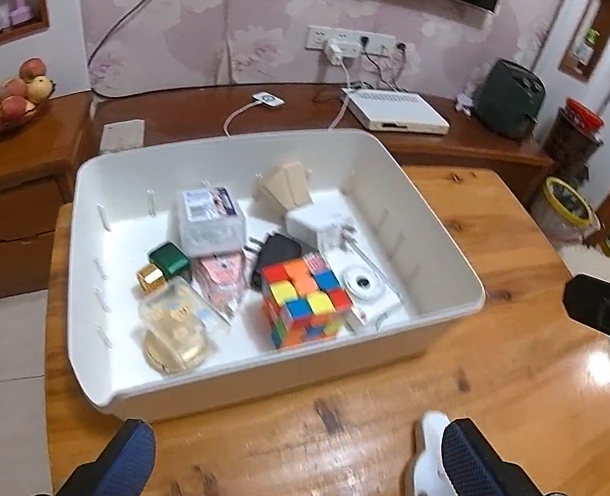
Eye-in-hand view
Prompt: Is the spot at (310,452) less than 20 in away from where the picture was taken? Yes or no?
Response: Yes

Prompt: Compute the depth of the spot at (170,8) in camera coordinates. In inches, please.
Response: Maybe 38.0 in.

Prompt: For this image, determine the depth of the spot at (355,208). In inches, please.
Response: Roughly 17.5 in.

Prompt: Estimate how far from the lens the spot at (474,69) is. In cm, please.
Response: 140.7 cm from the camera.

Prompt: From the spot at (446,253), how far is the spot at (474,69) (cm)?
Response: Roughly 145.7 cm.

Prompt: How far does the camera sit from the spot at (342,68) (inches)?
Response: About 51.1 in from the camera.

